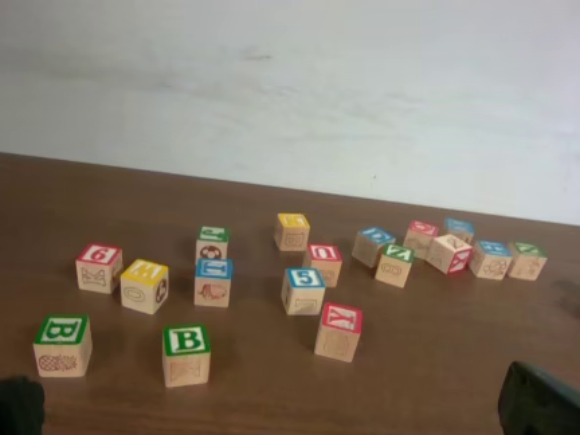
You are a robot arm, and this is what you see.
<question>If y grows downward from the top of the photo, does the block near 62,343 have a smaller y than the blue-lettered cube near 214,270?</question>
<answer>no</answer>
<question>Suppose a bug flipped the camera feed horizontally. Would the block near 62,343 then show up to the left or right of the blue-lettered cube near 214,270?</question>
<answer>right</answer>
<question>If you sort the block near 62,343 and the blue-lettered cube near 214,270 by x ascending, which is at index 0, the blue-lettered cube near 214,270 or the block near 62,343?</question>
<answer>the block</answer>
